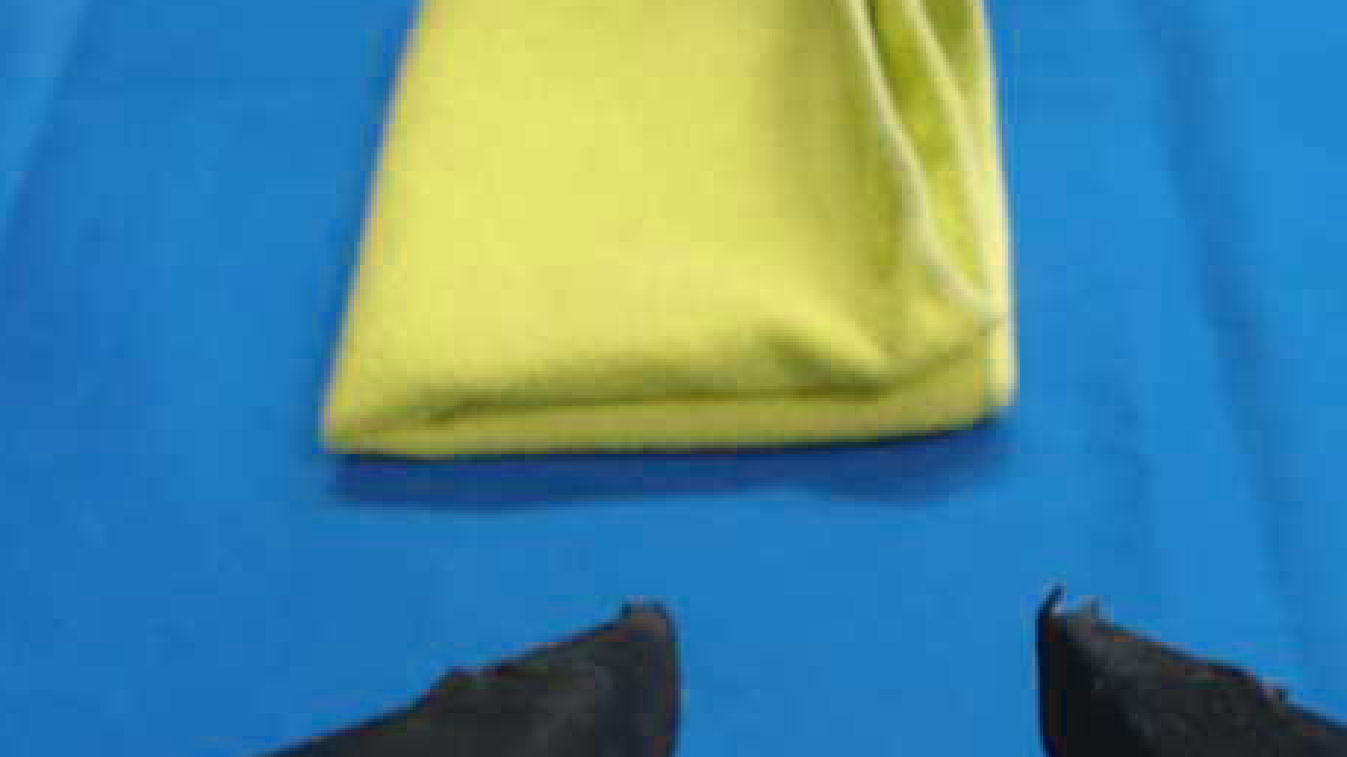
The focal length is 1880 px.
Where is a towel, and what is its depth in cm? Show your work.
Position in the image: (685, 204)
Opposite edges: (371, 194), (1001, 159)
Span in the image = √((1001 - 371)² + (194 - 159)²) = 631 px
Actual span ≈ 13.8 cm
Distance = focal length · actual span / span in the image = 1880 · 13.8 / 631 = 41.1 cm
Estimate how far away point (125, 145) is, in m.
0.457
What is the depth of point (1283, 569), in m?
0.365
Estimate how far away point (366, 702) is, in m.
0.358
